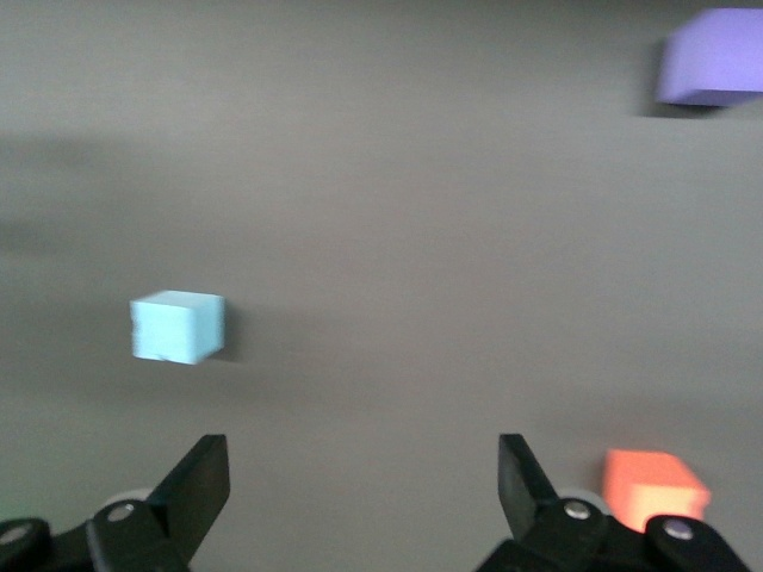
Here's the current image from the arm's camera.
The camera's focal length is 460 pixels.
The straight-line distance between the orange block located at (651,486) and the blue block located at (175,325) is 48.2 cm.
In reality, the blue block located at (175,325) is 9.0 cm wide.
